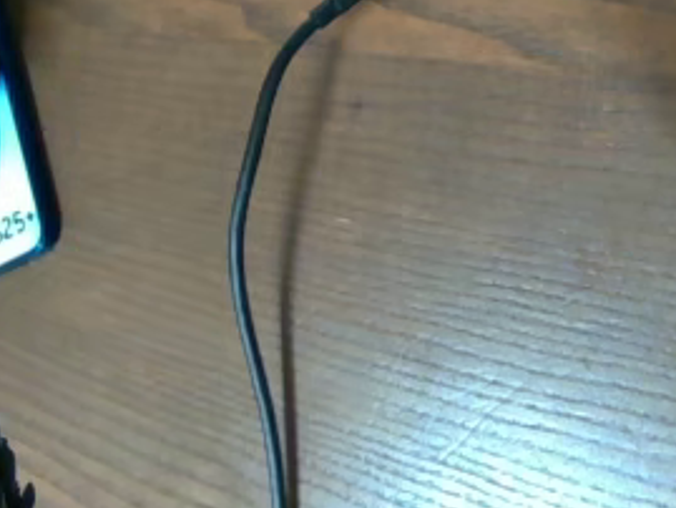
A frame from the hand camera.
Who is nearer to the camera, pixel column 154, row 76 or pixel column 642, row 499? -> Should be pixel column 642, row 499.
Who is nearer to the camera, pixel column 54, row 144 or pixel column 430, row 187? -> Should be pixel column 430, row 187.
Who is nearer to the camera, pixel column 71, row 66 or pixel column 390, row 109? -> Should be pixel column 390, row 109.
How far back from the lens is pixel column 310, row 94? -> 10.1 inches, roughly.
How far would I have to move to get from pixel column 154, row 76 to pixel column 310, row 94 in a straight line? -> It's about 2.5 inches.
